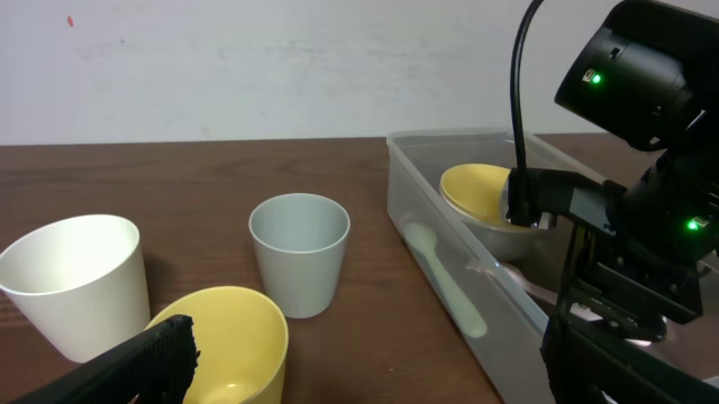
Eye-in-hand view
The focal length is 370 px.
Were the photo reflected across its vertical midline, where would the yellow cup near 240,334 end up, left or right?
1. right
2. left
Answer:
1. right
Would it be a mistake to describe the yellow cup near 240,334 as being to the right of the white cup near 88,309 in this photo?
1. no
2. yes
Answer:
1. no
